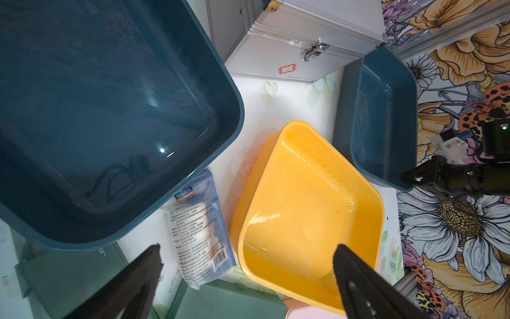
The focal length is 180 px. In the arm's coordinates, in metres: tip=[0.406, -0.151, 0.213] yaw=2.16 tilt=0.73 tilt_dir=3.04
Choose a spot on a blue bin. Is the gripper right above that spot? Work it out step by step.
Blue bin: pixel (123, 110)
Spot straight below the gripper: (187, 202)
Gap right in the image: about -0.080 m
Gap up in the image: about 0.118 m
Image right, in the arm's axes = (cos(yaw), sin(yaw)) = (cos(2.16), sin(2.16)) = (-0.556, 0.831)
Image up, in the arm's axes = (-sin(yaw), cos(yaw)) = (-0.831, -0.556)
Move = gap right * image right + gap up * image up = -0.080 * (-0.556, 0.831) + 0.118 * (-0.831, -0.556) = (-0.054, -0.132) m
Target = tip + move = (0.406, -0.151) + (-0.054, -0.132) = (0.352, -0.283) m
Distance to move = sqrt((-0.054)^2 + (-0.132)^2) = 0.143 m
Lined up (within 0.02 m)? 0.143 >= 0.02, so no
